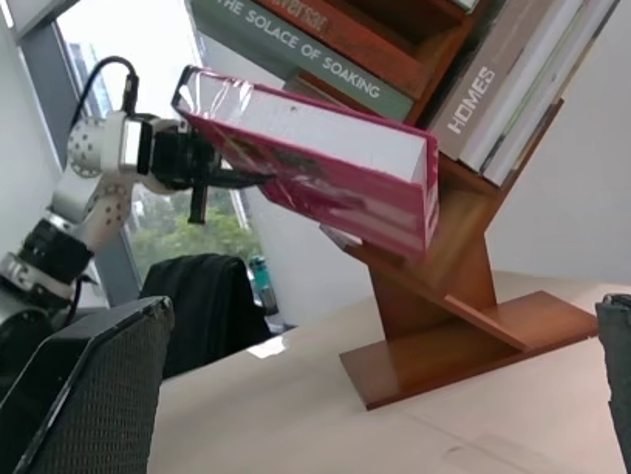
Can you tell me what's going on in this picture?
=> A robot arm is holding a thick pink book in front of a small wooden shelf of books on a pale tabletop, with a window behind.
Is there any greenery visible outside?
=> Yes, green foliage can be seen through the window.
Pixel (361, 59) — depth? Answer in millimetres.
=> 514 mm
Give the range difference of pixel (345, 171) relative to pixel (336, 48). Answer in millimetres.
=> -111 mm
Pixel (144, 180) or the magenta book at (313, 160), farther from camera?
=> pixel (144, 180)
